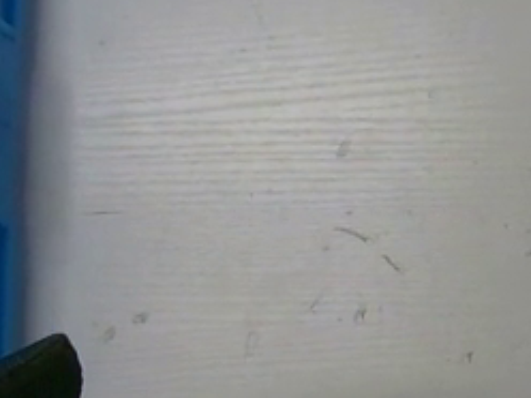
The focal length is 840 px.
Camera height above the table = 37.6 cm
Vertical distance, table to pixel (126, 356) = 0.0 cm
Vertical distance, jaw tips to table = 22.6 cm
